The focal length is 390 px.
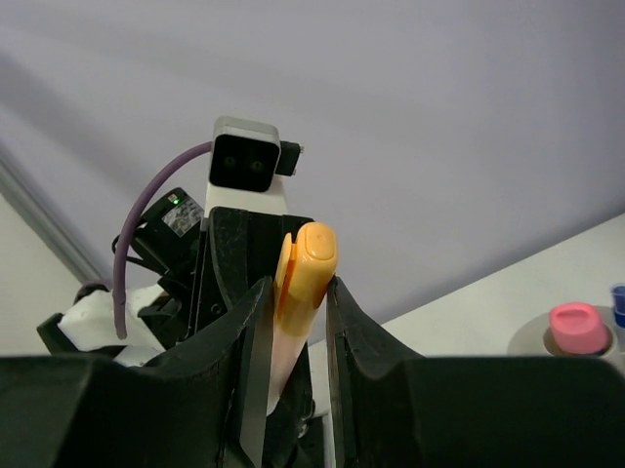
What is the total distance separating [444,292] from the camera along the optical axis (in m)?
0.745

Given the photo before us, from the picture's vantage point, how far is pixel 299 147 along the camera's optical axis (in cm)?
25.3

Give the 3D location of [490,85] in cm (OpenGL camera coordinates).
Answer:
(27.3, 23.5, -59.2)

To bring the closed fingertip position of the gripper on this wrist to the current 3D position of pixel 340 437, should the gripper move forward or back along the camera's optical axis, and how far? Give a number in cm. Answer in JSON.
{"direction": "back", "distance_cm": 7.1}

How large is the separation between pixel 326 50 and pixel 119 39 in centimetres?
30.5

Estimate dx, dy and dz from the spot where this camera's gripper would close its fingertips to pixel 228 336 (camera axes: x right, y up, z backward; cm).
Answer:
(-1.5, -0.4, 6.1)

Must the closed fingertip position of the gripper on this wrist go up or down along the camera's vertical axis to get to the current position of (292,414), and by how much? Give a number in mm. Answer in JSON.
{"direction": "down", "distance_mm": 58}

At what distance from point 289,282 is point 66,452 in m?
0.104

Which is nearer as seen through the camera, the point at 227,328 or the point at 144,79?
the point at 227,328

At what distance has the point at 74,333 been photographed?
0.440 meters

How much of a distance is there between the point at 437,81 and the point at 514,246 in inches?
13.09

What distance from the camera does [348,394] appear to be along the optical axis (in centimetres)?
6.1

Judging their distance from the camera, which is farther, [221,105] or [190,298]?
[221,105]

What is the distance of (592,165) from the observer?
64.4 cm

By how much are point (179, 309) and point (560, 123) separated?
0.635m

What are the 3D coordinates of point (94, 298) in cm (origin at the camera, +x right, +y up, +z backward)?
(-25.7, -7.2, -44.7)

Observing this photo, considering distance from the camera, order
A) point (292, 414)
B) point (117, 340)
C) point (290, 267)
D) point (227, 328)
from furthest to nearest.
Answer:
point (117, 340)
point (292, 414)
point (290, 267)
point (227, 328)

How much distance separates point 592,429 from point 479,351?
1.949 ft

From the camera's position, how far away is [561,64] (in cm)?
58.0

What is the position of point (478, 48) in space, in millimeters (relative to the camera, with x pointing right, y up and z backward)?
(244, 282, -570)

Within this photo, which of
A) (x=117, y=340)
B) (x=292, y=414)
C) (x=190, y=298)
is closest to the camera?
(x=292, y=414)

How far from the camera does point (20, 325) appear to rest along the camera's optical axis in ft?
2.506

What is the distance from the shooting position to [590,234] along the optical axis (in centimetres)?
64.2

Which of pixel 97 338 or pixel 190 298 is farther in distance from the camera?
pixel 97 338

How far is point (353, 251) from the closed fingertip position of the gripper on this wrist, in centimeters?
56.5

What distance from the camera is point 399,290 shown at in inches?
29.24
